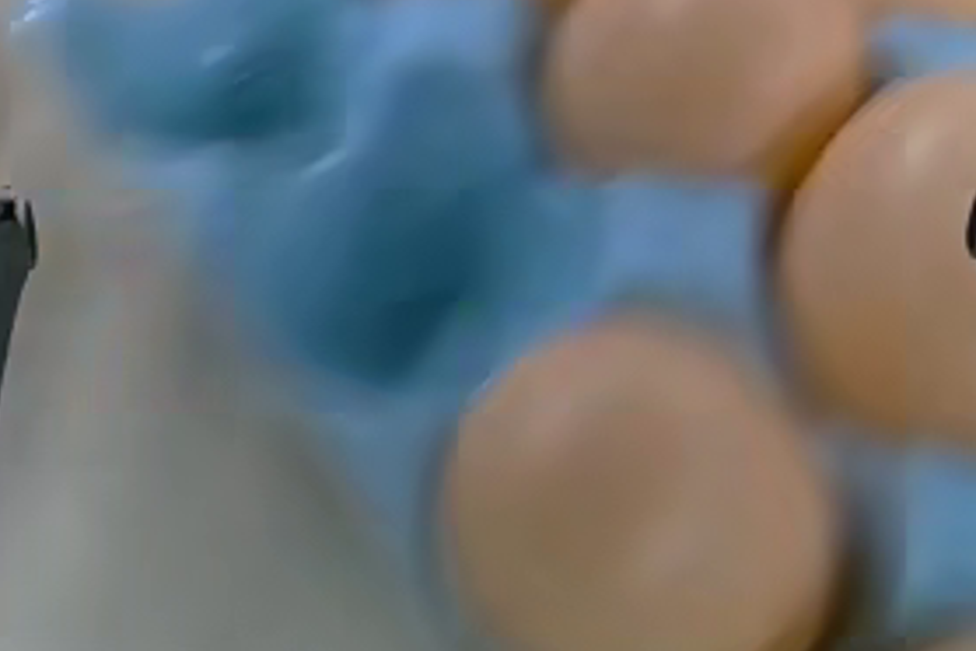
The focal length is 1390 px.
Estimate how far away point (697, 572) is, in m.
0.132
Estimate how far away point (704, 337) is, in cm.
15.4
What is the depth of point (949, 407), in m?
0.149
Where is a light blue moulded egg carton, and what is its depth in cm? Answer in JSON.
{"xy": [337, 134], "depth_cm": 19.5}
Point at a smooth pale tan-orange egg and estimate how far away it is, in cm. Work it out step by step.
Position in the image: (641, 516)
Opposite edges: (502, 648), (789, 412)
Apparent span = sqrt((789 - 502)^2 + (648 - 412)^2) = 372 px
Real span: about 3.8 cm
Distance = focal length * real span / apparent span = 1390 * 3.8 / 372 = 14.2 cm
